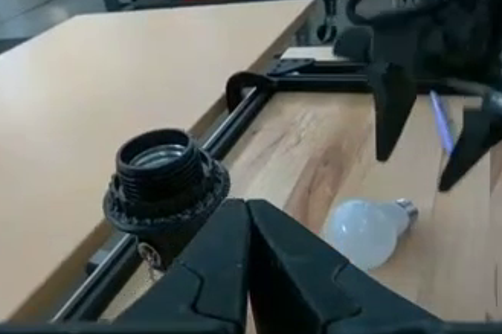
Would moving the gripper leftward in the image take it from the bulb toward the black socket?
yes
If someone wants to set a spoon beside the bulb on the side opposite the gripper, which side, right or left, in the camera's view should they use?
right
Which edge of the photo, right or left, is the black socket farther from?
right
If the camera may only move in a straight line, which of the bulb or the black socket is the shorter trip to bump?
the black socket
